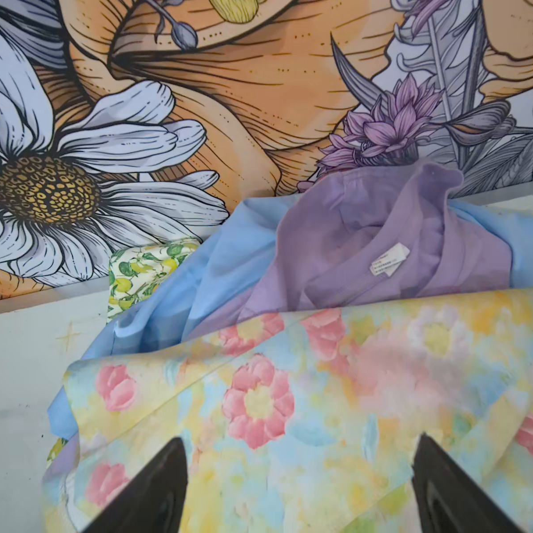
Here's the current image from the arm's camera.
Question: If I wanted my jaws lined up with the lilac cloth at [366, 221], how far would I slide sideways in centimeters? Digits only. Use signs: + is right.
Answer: +7.0

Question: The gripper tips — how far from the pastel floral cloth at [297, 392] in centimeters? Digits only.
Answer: 9.4

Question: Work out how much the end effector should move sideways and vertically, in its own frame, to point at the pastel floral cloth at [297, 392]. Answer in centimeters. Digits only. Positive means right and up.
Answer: [+0.1, -5.5]

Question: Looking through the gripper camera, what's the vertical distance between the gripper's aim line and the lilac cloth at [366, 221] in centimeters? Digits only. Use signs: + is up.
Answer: +0.4

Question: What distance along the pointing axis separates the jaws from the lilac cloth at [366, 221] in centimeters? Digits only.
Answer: 22.8

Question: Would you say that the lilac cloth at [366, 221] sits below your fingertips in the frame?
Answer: no

